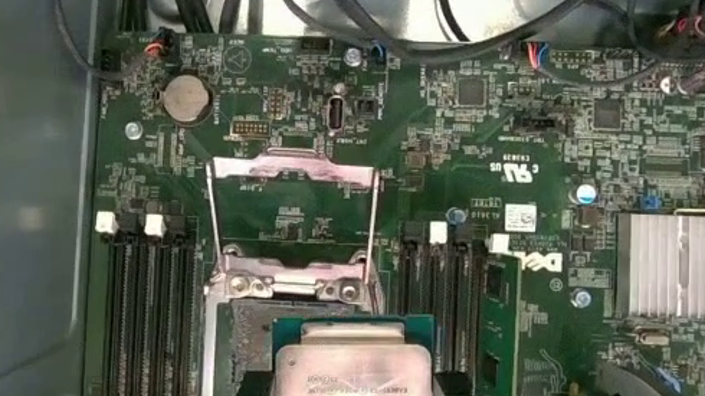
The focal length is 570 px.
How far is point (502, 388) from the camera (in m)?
0.21
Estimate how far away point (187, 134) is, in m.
0.25
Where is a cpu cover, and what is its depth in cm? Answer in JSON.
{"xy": [292, 163], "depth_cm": 24.6}
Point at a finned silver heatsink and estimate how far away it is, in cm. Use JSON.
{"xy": [678, 262], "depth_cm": 22.5}
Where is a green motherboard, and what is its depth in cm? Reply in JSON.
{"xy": [544, 126], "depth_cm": 23.6}
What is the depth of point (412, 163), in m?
0.24
